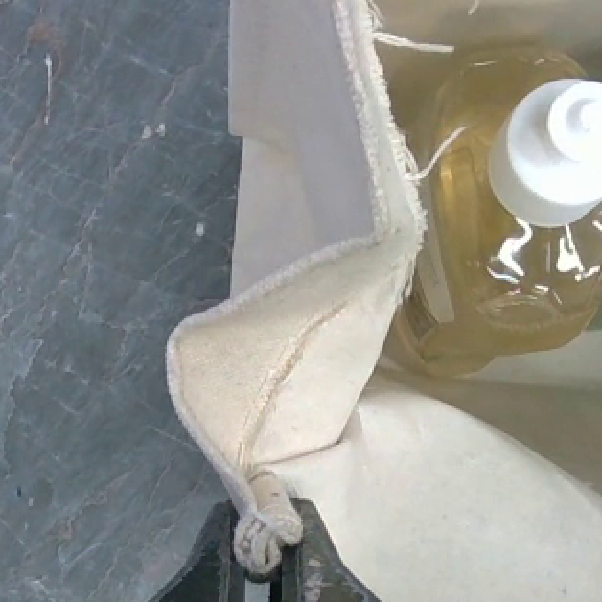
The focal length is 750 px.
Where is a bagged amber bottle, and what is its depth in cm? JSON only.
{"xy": [516, 259], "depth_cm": 19.4}
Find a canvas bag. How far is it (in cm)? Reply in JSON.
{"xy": [593, 466], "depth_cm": 28.7}
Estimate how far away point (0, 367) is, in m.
0.358
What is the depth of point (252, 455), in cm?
13.7
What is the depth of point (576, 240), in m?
0.191
